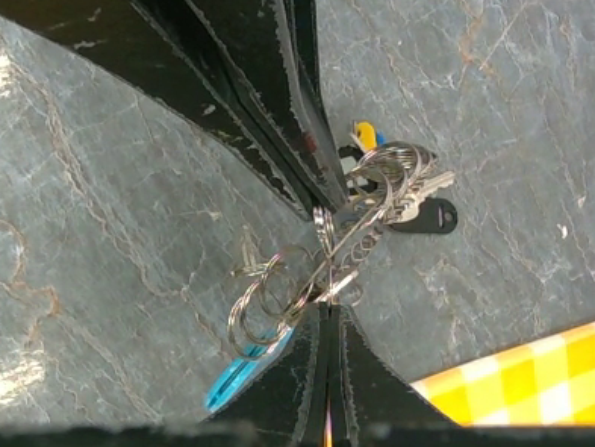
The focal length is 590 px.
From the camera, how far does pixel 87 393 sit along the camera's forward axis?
0.955ft

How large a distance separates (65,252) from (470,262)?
0.749 feet

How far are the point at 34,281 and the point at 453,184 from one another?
23.4 centimetres

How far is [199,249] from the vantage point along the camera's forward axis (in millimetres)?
308

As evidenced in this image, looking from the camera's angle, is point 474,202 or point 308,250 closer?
point 308,250

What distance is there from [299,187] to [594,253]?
12.70 inches

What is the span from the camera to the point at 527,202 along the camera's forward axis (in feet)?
1.23

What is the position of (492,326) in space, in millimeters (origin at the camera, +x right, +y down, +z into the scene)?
(124, 65, 365)

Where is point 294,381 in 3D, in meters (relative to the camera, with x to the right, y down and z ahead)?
(0.000, 0.026, 0.096)

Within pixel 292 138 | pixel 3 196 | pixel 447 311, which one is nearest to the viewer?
pixel 292 138

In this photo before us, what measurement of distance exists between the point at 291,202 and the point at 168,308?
0.17 metres

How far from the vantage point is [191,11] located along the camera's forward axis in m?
0.10

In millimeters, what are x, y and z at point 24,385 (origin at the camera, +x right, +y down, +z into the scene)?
(-127, 76, 283)

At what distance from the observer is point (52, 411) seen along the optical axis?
0.29m

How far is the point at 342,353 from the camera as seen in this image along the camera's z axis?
4.33 inches

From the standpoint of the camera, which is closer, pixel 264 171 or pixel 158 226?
pixel 264 171

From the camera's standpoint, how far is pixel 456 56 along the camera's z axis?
0.36 meters

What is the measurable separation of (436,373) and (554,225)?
5.03 inches

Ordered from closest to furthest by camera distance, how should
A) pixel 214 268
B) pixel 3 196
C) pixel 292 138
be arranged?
pixel 292 138 → pixel 3 196 → pixel 214 268

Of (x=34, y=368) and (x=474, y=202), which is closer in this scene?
(x=34, y=368)

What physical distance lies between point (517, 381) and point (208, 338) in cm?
19.4

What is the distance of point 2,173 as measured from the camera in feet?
0.92

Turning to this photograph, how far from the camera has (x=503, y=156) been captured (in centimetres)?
36.8
